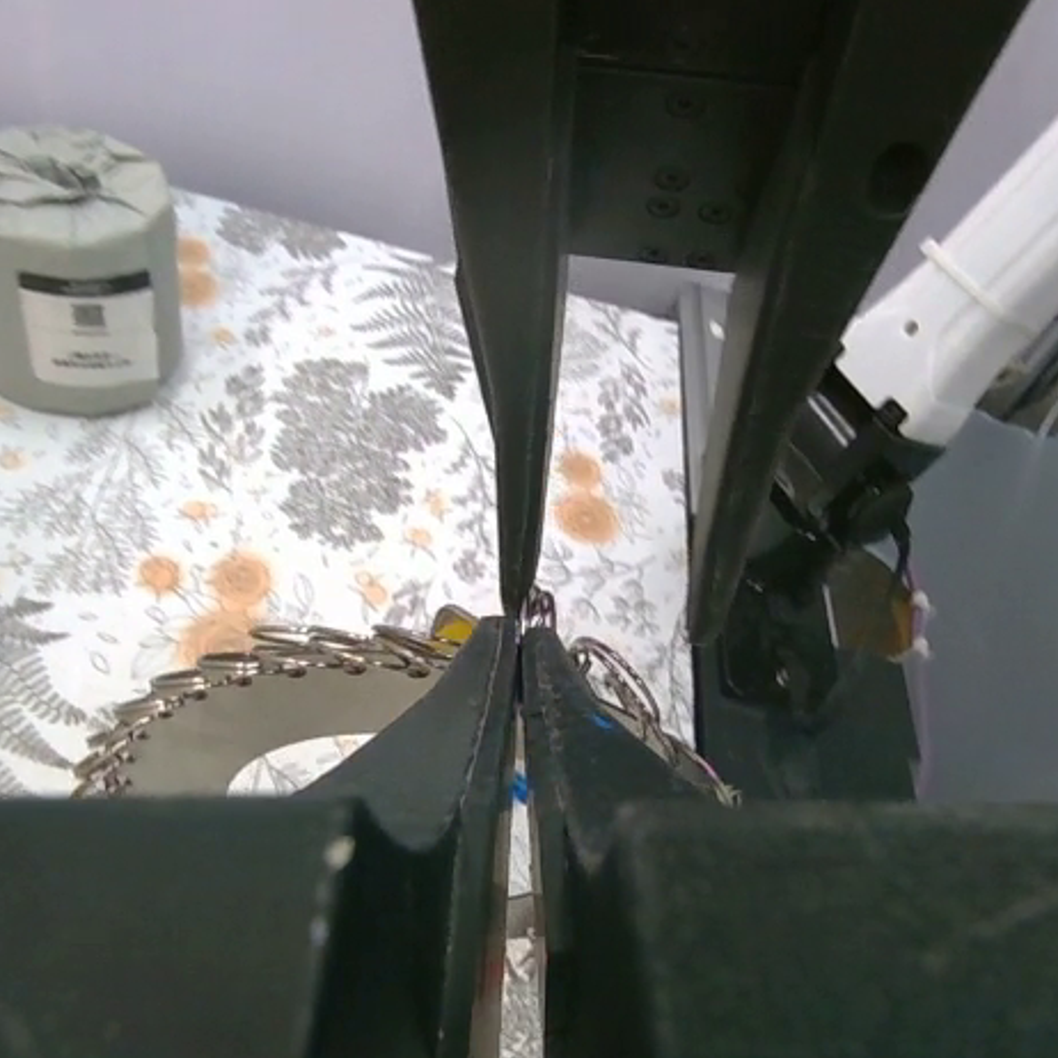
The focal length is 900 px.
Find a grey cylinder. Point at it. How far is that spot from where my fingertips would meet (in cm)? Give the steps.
Where the fingertips would meet: at (518, 641), depth ~ 14.9 cm
Grey cylinder: at (58, 214), depth ~ 42.7 cm
Forward = object depth - fingertip depth = 42.7 - 14.9 = 27.8 cm
Right of the fingertips ~ -22.3 cm
Down from the fingertips ~ -17.1 cm
Total distance = sqrt(forward**2 + right**2 + down**2) = sqrt(27.8**2 + (-22.3)**2 + (-17.1)**2) = 39.5 cm
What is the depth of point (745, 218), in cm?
16.8
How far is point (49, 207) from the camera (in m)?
0.428
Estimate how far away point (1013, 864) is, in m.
0.032
